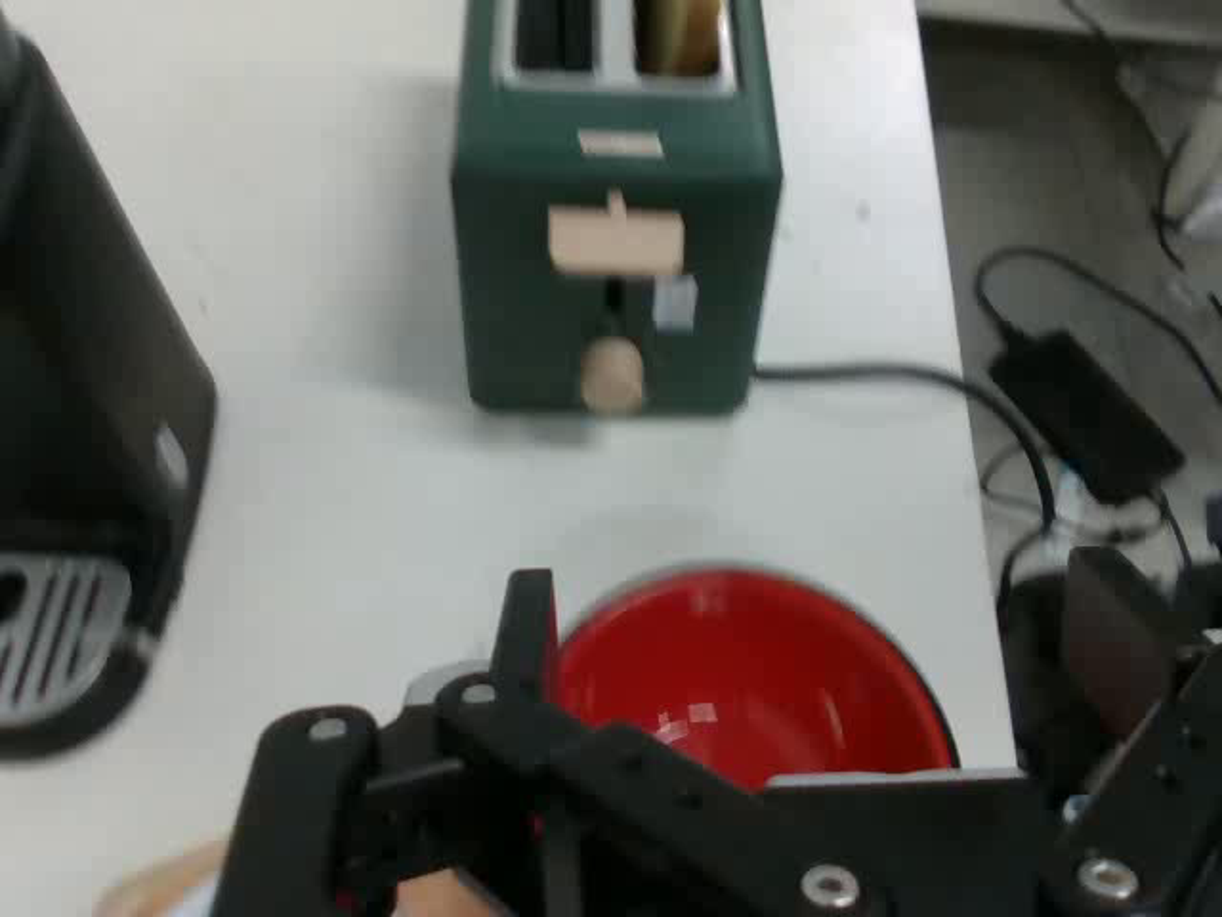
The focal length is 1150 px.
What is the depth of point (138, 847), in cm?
44.4
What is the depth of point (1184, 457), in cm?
120.9
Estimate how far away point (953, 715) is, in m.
0.489
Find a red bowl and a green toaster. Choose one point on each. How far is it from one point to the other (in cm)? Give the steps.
Red bowl: at (749, 669), depth ≈ 48.0 cm
Green toaster: at (617, 176), depth ≈ 42.4 cm
Offset across the image ≈ 19.9 cm
Depth offset = 48.0 - 42.4 = 5.6 cm
Distance = √(offset across the image² + depth offset²) = √(19.9² + 5.6²) = 20.7 cm
